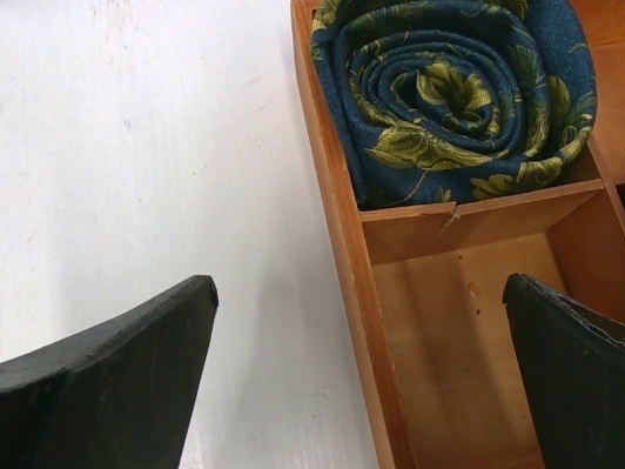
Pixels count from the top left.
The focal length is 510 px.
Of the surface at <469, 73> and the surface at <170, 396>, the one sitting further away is the surface at <469, 73>.
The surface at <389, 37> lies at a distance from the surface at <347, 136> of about 48 millimetres.
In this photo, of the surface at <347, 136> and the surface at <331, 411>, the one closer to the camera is the surface at <347, 136>.
